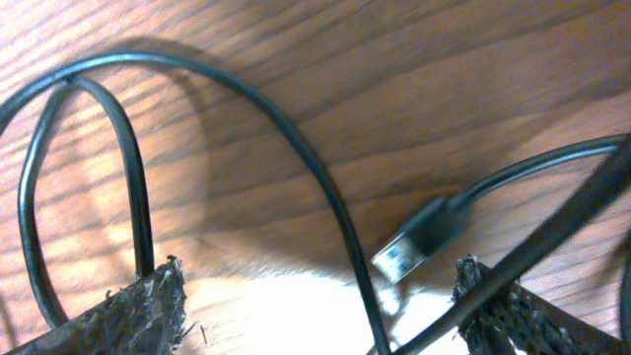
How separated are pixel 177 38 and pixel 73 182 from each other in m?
0.074

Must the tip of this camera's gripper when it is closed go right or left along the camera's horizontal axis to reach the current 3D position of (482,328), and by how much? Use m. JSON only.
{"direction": "right", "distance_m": 0.039}

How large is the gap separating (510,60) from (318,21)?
64mm

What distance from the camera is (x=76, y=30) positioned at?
5.02 inches

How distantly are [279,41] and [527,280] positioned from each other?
0.117 meters

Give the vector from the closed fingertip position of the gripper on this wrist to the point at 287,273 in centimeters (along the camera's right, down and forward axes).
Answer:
(-0.9, 0.1, 2.3)

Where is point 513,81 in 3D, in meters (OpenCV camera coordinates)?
(0.064, -0.030, 0.101)

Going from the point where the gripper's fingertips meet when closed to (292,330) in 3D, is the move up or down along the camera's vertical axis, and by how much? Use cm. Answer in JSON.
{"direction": "down", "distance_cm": 2.2}

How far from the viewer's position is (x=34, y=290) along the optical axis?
0.452 feet

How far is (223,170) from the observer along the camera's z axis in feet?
0.393

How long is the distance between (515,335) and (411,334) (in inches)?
2.09

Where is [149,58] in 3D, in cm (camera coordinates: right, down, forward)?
(-6.3, -4.5, 12.2)

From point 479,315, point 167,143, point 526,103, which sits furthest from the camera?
point 167,143

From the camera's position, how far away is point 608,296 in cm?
10.0

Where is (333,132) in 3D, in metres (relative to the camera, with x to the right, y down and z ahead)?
(0.007, -0.015, 0.112)

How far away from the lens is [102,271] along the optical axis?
132 millimetres

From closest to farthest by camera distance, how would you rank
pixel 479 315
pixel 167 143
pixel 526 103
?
pixel 479 315
pixel 526 103
pixel 167 143

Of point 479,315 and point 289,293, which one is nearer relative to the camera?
point 479,315

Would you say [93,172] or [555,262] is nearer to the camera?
[555,262]

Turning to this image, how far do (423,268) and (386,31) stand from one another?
8.2cm

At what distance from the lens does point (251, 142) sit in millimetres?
117

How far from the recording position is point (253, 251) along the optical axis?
120 mm

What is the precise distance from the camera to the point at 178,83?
121 millimetres

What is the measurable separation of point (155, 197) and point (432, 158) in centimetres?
10.5

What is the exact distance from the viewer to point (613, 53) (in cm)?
9.6

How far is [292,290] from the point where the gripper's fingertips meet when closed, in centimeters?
2.5

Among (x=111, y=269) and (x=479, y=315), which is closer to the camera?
(x=479, y=315)
